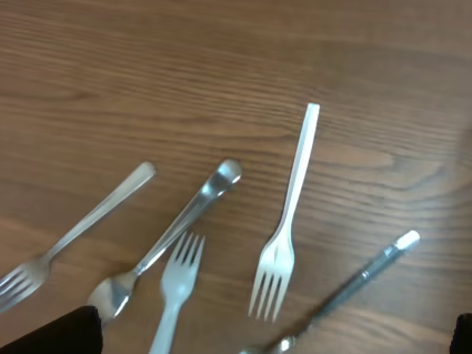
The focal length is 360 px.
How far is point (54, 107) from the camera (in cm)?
30.6
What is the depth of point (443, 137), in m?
0.279
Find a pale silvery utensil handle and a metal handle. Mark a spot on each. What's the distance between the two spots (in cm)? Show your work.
Pale silvery utensil handle: pixel (142, 173), depth ≈ 29.5 cm
Metal handle: pixel (224, 178), depth ≈ 28.8 cm
Gap across the image ≈ 6.9 cm
Depth gap = 29.5 − 28.8 = 0.7 cm
Straight-line distance = √(gap across the image² + depth gap²) = √(6.9² + 0.7²) = 6.9 cm
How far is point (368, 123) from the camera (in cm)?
28.4
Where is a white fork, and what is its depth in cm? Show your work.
Location: (275, 263)
Edges: (264, 311), (316, 104)
Span in pixels = √((316 − 264)² + (311 − 104)²) = 213 px
True span ≈ 16.8 cm
Depth = focal length × true span / span in pixels = 360 × 16.8 / 213 = 28.4 cm
